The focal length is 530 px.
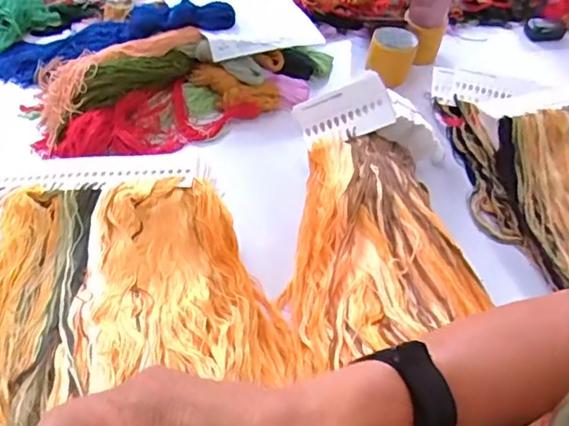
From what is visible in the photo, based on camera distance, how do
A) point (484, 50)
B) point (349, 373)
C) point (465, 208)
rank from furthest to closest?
point (484, 50) → point (465, 208) → point (349, 373)

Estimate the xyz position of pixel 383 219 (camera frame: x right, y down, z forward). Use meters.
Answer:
(0.124, 0.008, 0.685)

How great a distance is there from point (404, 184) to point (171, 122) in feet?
1.361

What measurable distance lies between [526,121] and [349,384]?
0.706 metres

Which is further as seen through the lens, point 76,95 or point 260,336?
point 76,95

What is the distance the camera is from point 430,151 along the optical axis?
89.3 centimetres

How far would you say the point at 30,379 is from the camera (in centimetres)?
49.4

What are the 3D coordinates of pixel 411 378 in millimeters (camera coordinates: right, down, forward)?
(63, 83, 270)

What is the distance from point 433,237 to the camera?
2.252ft

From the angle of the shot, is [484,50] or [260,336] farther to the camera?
[484,50]

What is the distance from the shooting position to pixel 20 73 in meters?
0.943

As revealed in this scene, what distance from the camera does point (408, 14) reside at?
1140 millimetres

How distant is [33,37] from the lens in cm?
104.3

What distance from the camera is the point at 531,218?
0.797 m

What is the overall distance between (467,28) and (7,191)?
102.4 cm

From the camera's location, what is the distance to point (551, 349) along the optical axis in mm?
304

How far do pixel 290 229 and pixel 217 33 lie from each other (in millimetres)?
358

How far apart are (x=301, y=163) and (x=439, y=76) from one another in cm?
30.6

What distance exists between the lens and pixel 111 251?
60.5cm

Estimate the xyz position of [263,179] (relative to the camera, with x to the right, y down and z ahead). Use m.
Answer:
(-0.035, -0.056, 0.890)

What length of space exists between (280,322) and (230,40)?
1.584ft

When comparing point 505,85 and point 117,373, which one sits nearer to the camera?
point 117,373

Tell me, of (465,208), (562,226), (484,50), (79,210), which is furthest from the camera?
(484,50)
